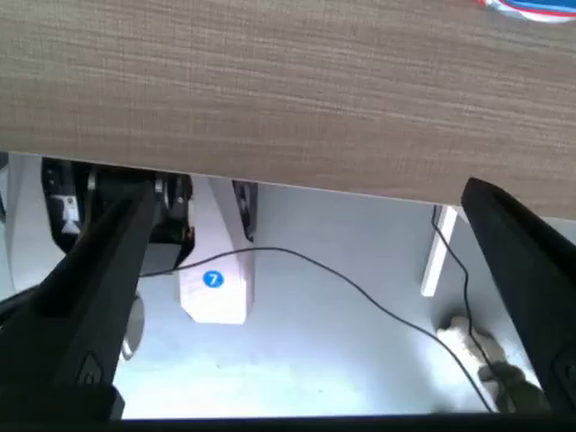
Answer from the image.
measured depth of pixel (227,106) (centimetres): 28.4
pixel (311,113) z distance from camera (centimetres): 28.9
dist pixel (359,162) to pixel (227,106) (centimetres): 10.9
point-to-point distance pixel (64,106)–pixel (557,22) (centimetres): 33.7
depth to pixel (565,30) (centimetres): 27.5
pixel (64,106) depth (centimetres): 27.8
